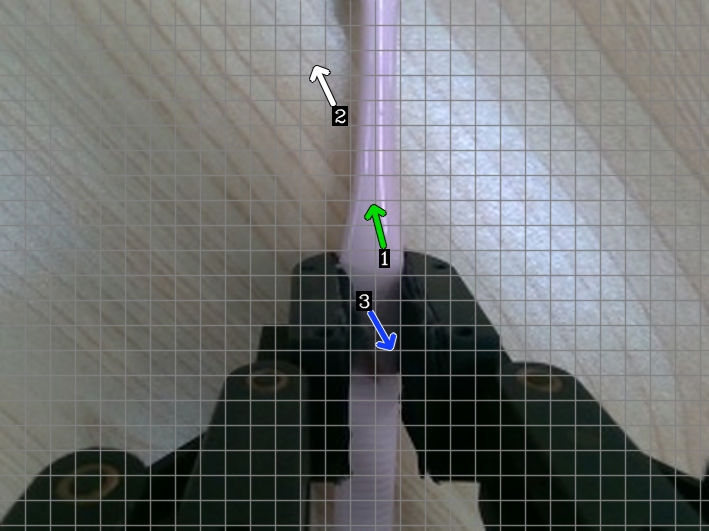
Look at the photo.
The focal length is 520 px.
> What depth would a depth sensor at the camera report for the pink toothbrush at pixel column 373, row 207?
About 9.2 centimeters.
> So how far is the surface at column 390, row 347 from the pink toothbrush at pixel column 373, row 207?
2.5 centimeters
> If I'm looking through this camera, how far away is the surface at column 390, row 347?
9.2 centimeters or so.
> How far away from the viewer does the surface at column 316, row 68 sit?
Close to 10.3 centimeters.
